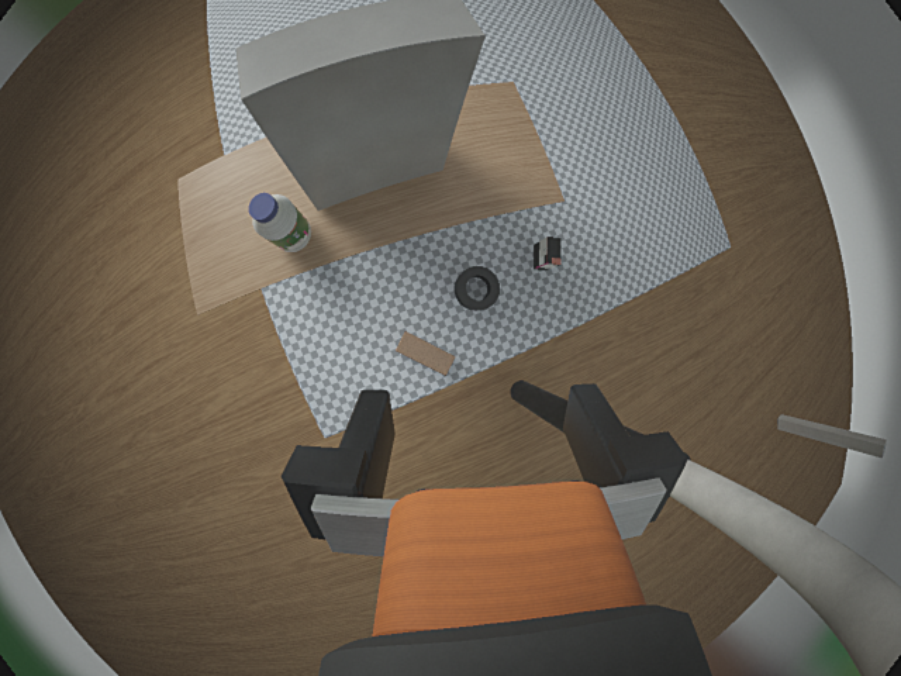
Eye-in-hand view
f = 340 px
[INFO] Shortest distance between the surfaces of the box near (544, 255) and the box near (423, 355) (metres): 0.161
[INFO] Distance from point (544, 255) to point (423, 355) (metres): 0.201
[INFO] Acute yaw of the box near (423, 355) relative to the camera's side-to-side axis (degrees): 27
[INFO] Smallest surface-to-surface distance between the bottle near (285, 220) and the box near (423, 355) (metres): 0.175
